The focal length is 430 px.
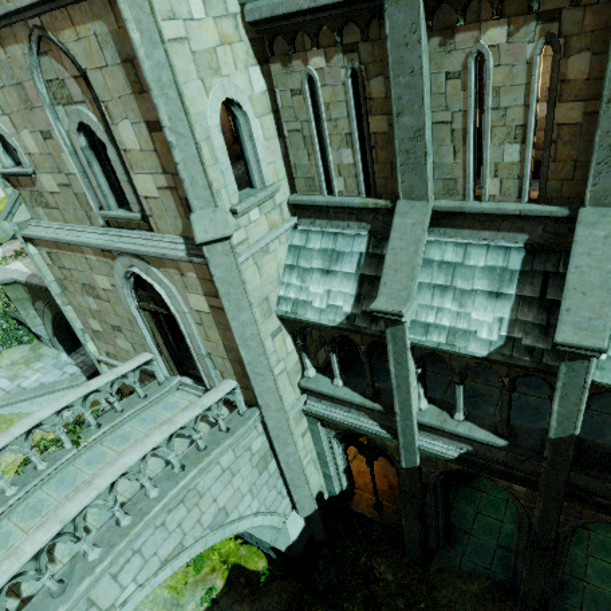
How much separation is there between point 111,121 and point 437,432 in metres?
9.40

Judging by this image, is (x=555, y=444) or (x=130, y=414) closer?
(x=555, y=444)

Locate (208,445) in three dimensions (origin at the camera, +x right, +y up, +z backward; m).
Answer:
(-2.18, -3.21, -9.96)

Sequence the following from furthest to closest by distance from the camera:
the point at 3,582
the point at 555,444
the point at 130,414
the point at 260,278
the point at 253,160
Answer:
the point at 130,414 → the point at 260,278 → the point at 253,160 → the point at 555,444 → the point at 3,582

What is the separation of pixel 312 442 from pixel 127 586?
19.5 feet

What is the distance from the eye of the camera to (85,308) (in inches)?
531

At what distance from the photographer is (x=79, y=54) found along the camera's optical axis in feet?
25.8

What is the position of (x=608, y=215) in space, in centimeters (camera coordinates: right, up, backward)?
(478, 142, -640)

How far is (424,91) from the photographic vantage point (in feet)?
23.2

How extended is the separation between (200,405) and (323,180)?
5.61 meters

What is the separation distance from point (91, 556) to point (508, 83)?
10.7 metres

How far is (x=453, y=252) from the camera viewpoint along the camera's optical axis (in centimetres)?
825

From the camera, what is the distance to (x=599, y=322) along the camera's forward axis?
20.5ft

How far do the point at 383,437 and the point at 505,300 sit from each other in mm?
4947

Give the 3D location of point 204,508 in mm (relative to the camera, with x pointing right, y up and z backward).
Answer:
(-2259, -4618, -9890)

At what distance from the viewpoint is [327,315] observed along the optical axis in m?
9.65

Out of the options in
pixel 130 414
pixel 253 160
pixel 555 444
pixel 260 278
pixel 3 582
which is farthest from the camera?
pixel 130 414

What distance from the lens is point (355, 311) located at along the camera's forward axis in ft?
30.4

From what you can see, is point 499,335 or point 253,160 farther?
point 253,160

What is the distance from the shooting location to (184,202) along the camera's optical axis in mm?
8514

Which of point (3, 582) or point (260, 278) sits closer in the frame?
point (3, 582)

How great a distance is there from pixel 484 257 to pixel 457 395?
3118mm

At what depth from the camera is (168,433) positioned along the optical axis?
346 inches
